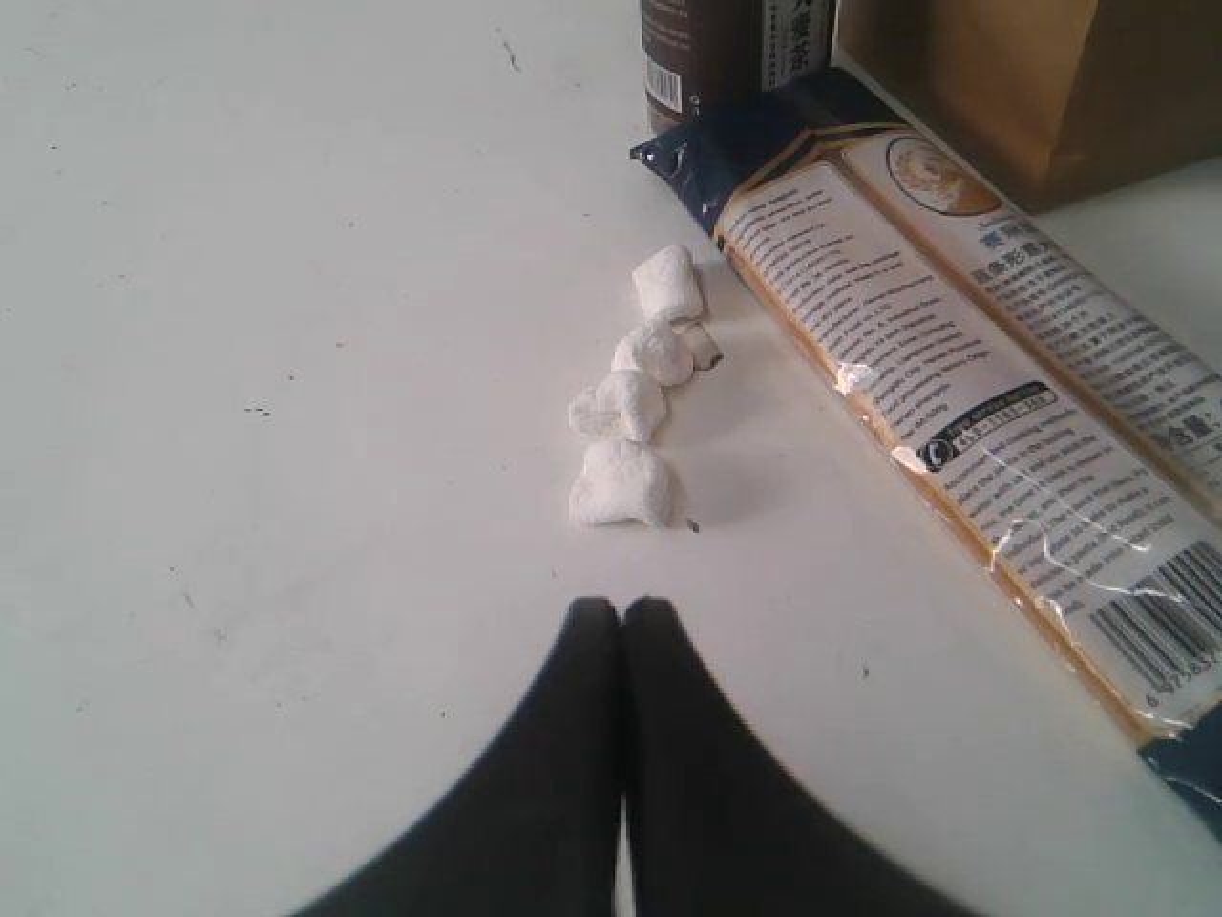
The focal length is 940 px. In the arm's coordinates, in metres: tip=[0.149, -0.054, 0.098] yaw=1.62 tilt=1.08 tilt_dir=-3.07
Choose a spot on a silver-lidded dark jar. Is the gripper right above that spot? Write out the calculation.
Silver-lidded dark jar: at (736, 46)
Going straight down, the gripper lands at: (643, 912)
Gap right in the image ~ 0.041 m
Gap up in the image ~ 0.263 m
Image right, in the arm's axes = (cos(yaw), sin(yaw)) = (cos(1.62), sin(1.62)) = (-0.049, 0.999)
Image up, in the arm's axes = (-sin(yaw), cos(yaw)) = (-0.999, -0.049)
Move = gap right * image right + gap up * image up = 0.041 * (-0.049, 0.999) + 0.263 * (-0.999, -0.049) = (-0.265, 0.028) m
New position = tip + move = (0.149, -0.054) + (-0.265, 0.028) = (-0.116, -0.026) m
Distance to move = sqrt((-0.265)**2 + 0.028**2) = 0.266 m
Lined up (within 0.02 m)? 0.266 >= 0.02, so no
